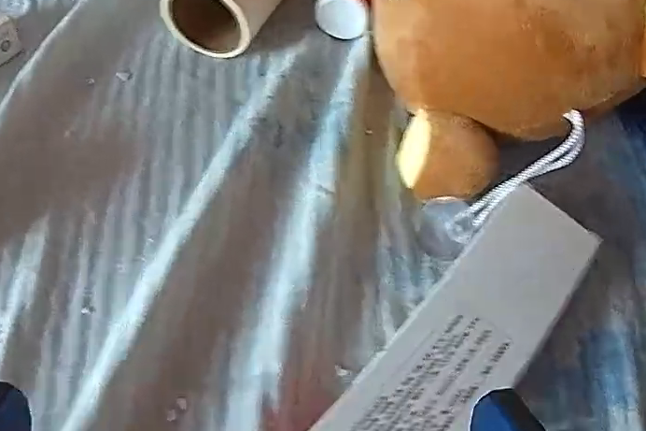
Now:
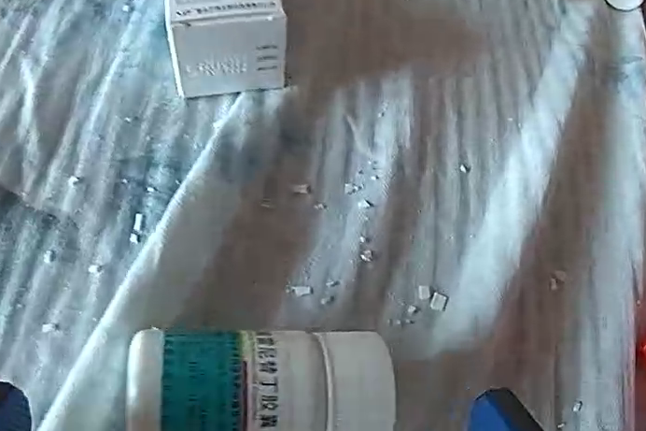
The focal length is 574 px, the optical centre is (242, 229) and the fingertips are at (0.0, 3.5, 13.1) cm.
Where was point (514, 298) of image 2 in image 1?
out of view
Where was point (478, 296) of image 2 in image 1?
out of view
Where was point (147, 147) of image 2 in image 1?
out of view
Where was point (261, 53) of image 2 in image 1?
out of view
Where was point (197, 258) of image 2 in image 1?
out of view
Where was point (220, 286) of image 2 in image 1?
out of view
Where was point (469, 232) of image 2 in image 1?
[83, 375]
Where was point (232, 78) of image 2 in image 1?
out of view
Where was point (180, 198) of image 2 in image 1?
out of view
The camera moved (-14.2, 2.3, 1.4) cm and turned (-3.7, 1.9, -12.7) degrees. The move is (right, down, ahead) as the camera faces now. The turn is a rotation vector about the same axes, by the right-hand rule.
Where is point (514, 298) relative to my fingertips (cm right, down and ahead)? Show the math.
Match in image 1: out of view, so can't triangulate
Depth ≈ 16.2 cm
Right of the camera ≈ 8.4 cm
Down from the camera ≈ 2.1 cm
From the fingertips = (right, down, depth) − fingertips = (8.4, 2.1, 16.2) − (0.0, 3.5, 13.1) = (8.4, -1.4, 3.1) cm
If I closed now, would that point be between the fingertips? no
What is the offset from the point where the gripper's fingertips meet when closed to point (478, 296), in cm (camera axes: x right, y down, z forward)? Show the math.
Match in image 1: out of view, so can't triangulate
Depth ≈ 16.0 cm
Right of the camera ≈ 7.0 cm
Down from the camera ≈ 2.0 cm
From the fingertips = (right, down, depth) − fingertips = (7.0, 2.0, 16.0) − (0.0, 3.5, 13.1) = (7.0, -1.5, 2.9) cm
If I closed now, would that point be between the fingertips? no
